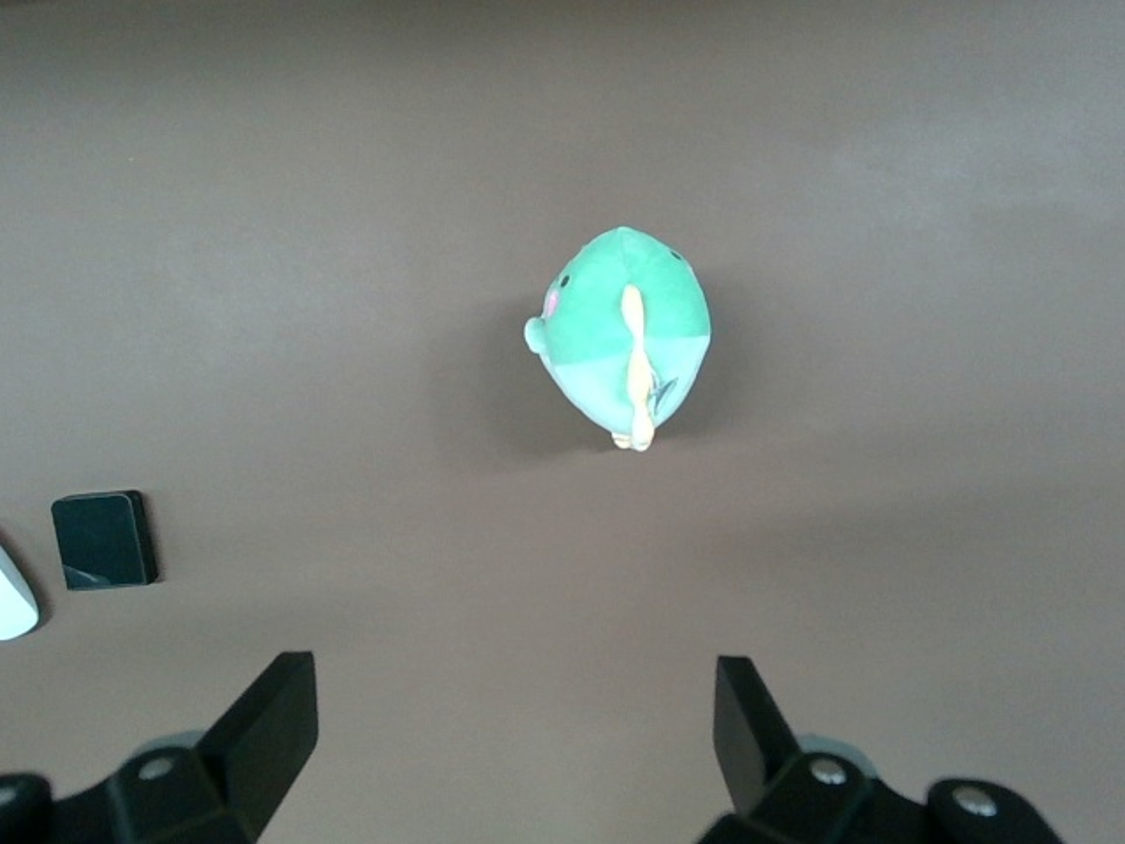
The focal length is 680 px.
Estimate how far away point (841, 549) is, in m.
0.589
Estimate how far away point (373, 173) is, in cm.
55.4
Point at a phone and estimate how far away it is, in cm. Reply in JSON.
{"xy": [102, 538], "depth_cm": 58.6}
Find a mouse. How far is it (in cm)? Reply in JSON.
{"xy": [13, 598], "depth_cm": 59.0}
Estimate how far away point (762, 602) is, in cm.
59.7
